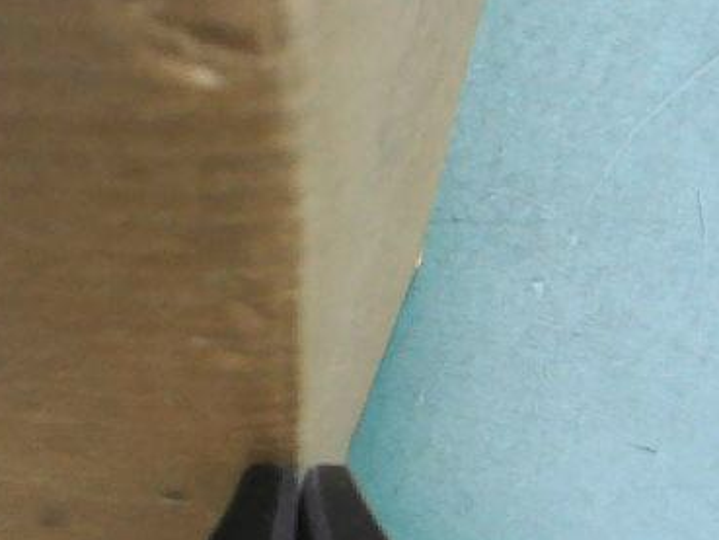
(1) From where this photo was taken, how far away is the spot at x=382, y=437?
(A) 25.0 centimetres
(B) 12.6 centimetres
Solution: (A) 25.0 centimetres
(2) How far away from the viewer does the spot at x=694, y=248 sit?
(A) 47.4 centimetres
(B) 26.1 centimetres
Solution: (B) 26.1 centimetres
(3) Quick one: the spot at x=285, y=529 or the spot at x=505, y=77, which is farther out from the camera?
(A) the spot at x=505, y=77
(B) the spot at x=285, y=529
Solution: (A) the spot at x=505, y=77
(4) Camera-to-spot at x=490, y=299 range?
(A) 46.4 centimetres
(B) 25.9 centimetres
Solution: (B) 25.9 centimetres
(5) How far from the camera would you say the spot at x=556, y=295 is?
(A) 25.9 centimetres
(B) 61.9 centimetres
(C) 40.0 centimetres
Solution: (A) 25.9 centimetres
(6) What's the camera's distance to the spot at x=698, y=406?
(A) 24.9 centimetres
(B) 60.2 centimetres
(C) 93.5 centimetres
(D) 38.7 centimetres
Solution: (A) 24.9 centimetres
